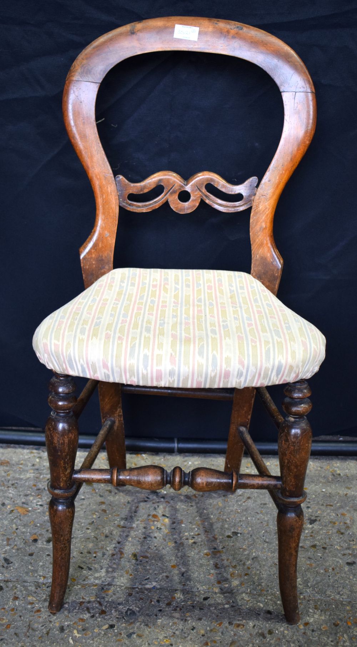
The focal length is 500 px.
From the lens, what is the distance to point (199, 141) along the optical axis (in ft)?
3.77

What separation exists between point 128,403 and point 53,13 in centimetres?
97

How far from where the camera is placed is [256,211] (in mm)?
1014

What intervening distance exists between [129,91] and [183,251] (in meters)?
0.39

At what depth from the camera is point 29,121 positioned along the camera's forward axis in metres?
1.16

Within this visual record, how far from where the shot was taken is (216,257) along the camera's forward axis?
125 cm

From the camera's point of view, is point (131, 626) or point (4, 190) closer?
point (131, 626)

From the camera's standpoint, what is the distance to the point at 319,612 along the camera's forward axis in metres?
0.93

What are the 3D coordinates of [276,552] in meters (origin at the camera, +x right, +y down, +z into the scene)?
(0.21, 0.49, 1.07)

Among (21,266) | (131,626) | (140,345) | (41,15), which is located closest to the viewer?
(140,345)

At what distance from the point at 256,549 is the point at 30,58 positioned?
1.20 meters

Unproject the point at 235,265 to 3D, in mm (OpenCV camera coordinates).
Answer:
(145, -147, 1261)

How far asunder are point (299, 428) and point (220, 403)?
0.60 m

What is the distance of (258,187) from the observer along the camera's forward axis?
1.02 metres

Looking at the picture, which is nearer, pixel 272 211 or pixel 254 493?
pixel 272 211

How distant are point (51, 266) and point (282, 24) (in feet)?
2.54

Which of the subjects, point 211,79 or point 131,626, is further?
point 211,79

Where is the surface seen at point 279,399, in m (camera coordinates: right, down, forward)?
(0.29, 0.22, 1.41)

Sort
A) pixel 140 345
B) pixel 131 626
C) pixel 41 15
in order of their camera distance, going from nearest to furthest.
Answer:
1. pixel 140 345
2. pixel 131 626
3. pixel 41 15

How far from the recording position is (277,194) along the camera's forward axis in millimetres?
1011

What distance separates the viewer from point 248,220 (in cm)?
122

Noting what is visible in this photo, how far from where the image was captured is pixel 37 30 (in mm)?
1094

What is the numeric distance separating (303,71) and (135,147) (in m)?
0.40
